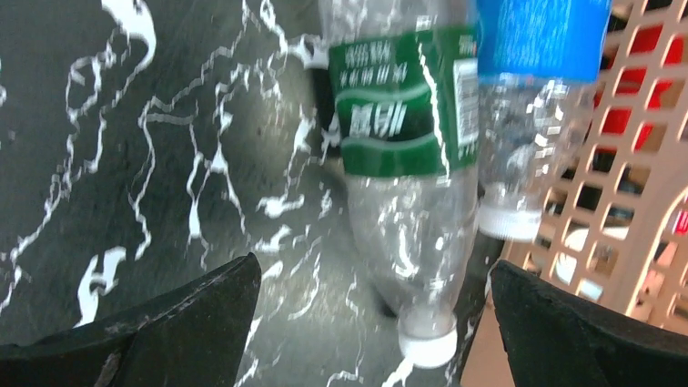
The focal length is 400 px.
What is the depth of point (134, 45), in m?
0.16
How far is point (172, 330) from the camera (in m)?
0.09
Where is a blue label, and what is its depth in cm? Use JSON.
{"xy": [540, 32], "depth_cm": 16.0}
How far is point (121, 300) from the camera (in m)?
0.19
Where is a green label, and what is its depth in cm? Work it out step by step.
Pixel: (403, 76)
Endpoints: (399, 36), (419, 174)
Size in the image = √((419 − 399)² + (174 − 36)²) = 139 px
Physical size ≈ 5.1 cm
Depth = focal length × physical size / size in the image = 400 × 5.1 / 139 = 14.7 cm
